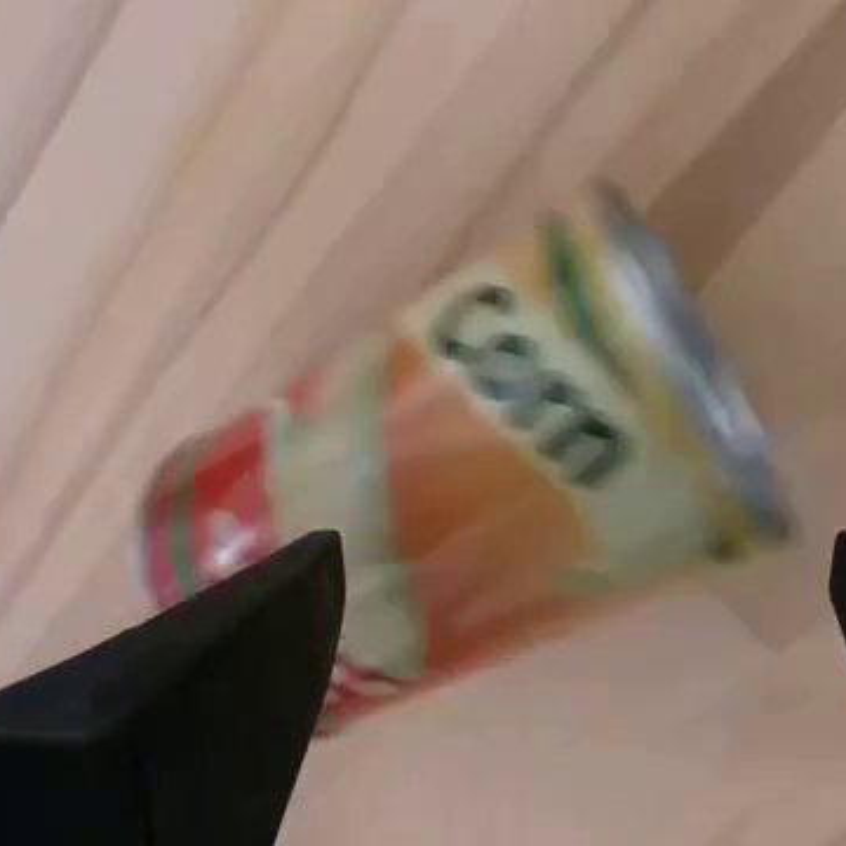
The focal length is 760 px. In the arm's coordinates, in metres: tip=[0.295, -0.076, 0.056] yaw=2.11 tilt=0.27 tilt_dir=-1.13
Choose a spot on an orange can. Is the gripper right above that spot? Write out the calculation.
Orange can: pixel (520, 445)
Spot straight below the gripper: (608, 541)
Offset right in the image ≈ -0.013 m
Offset up in the image ≈ 0.015 m
Image right, in the arm's axes = (cos(yaw), sin(yaw)) = (cos(2.11), sin(2.11)) = (-0.513, 0.858)
Image up, in the arm's axes = (-sin(yaw), cos(yaw)) = (-0.858, -0.513)
Move = offset right × image right + offset up × image up = -0.013 × (-0.513, 0.858) + 0.015 × (-0.858, -0.513) = (-0.006, -0.019) m
Goal = tip + move = (0.295, -0.076) + (-0.006, -0.019) = (0.289, -0.095) m
Length of the move = √((-0.006)² + (-0.019)²) = 0.01992 m
Lined up (within 0.02 m)? 0.01992 < 0.02, so yes
